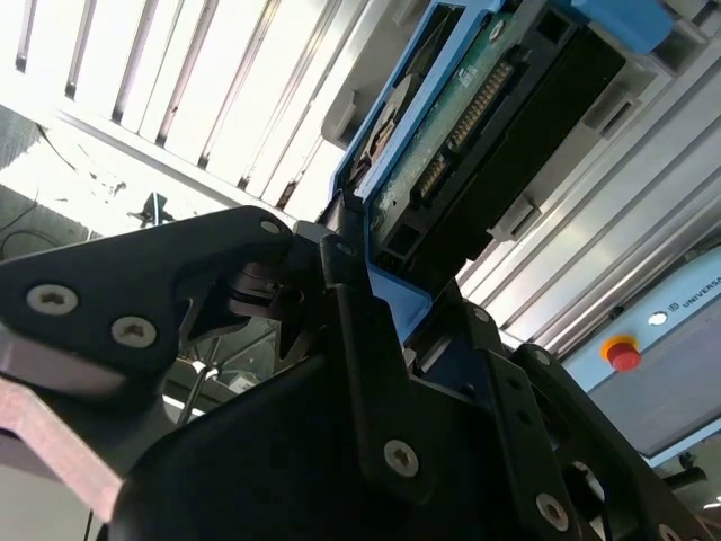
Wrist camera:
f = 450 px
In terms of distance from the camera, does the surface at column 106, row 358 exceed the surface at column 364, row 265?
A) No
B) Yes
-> A
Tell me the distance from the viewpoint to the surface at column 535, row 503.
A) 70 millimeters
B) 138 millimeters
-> A
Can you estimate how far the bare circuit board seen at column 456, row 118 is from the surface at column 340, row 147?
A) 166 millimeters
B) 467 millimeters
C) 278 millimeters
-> C
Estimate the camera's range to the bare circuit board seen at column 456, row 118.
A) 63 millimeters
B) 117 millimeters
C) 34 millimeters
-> B
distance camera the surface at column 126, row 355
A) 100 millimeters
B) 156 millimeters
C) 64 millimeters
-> C
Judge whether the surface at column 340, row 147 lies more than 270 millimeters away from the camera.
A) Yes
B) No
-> A
